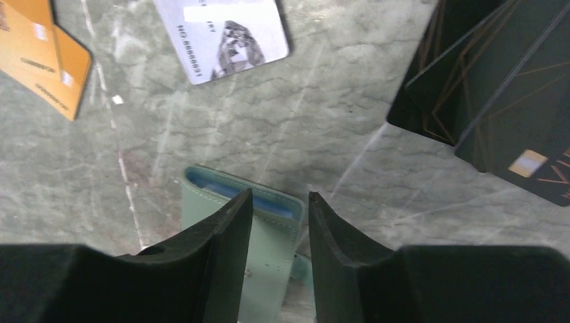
Prompt: Turned a quarter turn clockwise, would the wallet at column 259, row 263 sit above the orange-gold card at column 41, row 54 in the picture?
Response: no

Prompt: If the gripper moved sideways into the orange-gold card at column 41, row 54, which side of the gripper, left or right, would lead into the contact, as the camera sees it?
Response: left

Prompt: Discarding the one that sits lower in the picture, which of the wallet at column 259, row 263 or the silvery-white card at column 224, row 34 is kept?
Response: the silvery-white card

Prompt: If this photo were flipped upside down, would the silvery-white card at column 224, row 34 appear above the wallet at column 259, row 263?
Response: no

